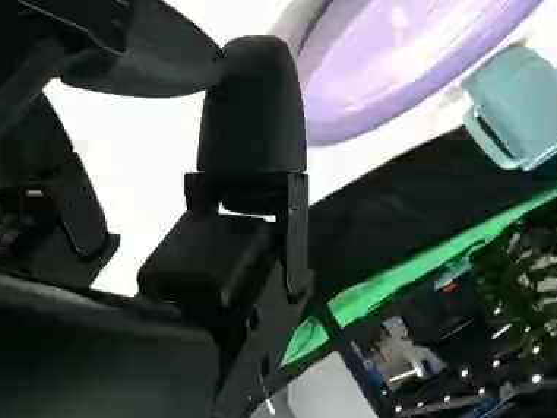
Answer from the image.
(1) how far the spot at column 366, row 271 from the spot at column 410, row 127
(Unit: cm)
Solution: 39.3 centimeters.
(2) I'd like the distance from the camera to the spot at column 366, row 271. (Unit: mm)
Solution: 918 millimeters.
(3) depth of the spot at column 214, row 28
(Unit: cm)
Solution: 23.8 centimeters.
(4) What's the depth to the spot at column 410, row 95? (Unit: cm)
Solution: 39.9 centimeters.
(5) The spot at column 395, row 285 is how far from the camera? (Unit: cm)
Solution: 103.1 centimeters.
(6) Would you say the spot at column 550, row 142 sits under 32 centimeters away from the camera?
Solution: Nope.
